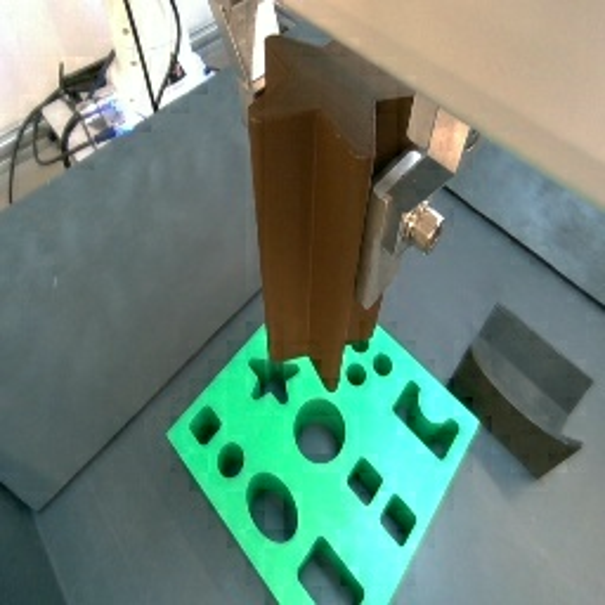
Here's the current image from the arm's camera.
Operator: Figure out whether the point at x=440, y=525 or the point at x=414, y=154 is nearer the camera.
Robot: point at x=414, y=154
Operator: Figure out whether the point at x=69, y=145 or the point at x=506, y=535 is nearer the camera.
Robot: point at x=506, y=535
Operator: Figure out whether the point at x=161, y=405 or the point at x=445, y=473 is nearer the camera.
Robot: point at x=445, y=473
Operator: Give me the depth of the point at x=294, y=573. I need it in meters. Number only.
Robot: 0.320
